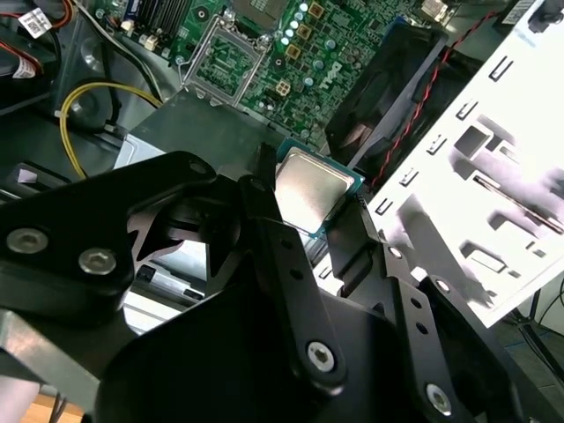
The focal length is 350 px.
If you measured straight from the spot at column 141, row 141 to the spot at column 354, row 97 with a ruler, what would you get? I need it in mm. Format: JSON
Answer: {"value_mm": 155}
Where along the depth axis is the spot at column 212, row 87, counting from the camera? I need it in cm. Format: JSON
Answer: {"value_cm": 30.3}
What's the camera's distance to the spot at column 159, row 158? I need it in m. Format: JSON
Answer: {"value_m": 0.103}
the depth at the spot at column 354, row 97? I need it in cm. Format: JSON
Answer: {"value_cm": 26.1}
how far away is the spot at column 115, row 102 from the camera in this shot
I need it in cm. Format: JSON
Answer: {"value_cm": 33.7}
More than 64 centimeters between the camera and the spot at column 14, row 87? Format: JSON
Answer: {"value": false}
